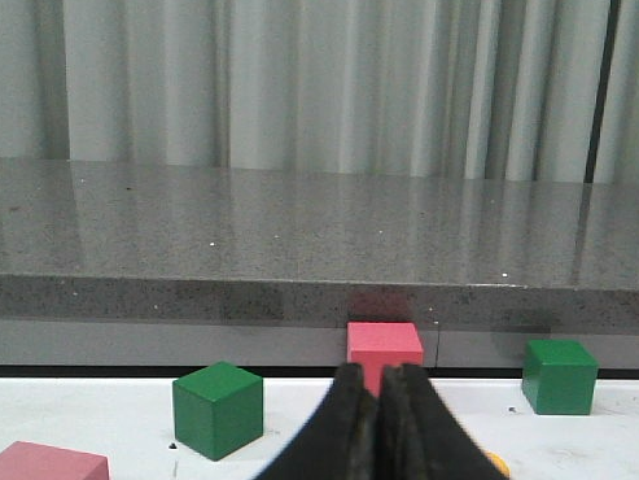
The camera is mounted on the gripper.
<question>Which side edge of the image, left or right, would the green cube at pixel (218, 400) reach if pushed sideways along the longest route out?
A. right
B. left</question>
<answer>A.</answer>
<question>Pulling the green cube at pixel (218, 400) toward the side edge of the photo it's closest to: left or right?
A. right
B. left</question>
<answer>B.</answer>
